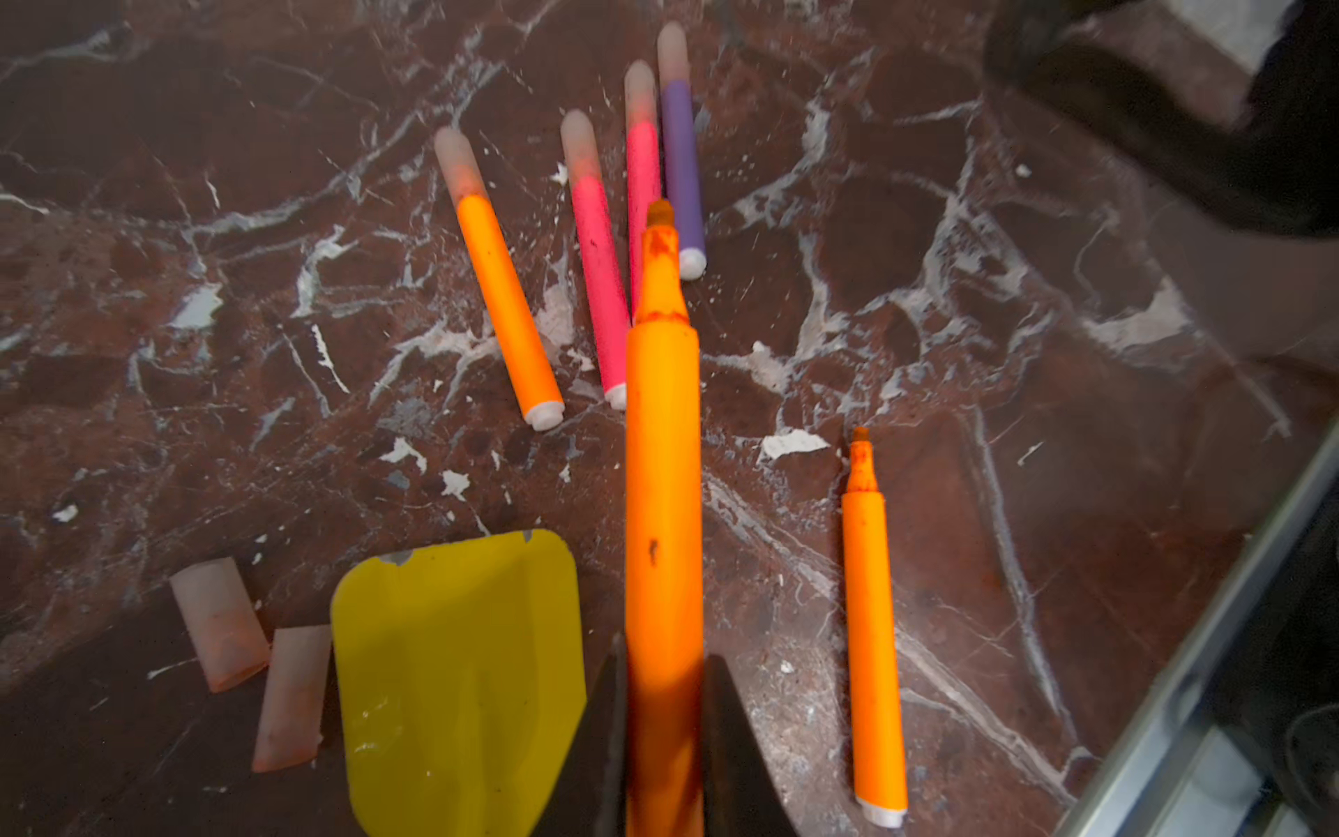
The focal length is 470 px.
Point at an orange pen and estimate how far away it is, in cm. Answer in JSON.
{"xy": [662, 338], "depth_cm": 8.8}
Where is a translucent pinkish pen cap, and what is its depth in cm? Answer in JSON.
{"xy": [453, 149], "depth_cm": 20.6}
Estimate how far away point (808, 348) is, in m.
0.208
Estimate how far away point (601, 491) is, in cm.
18.1
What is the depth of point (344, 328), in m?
0.191
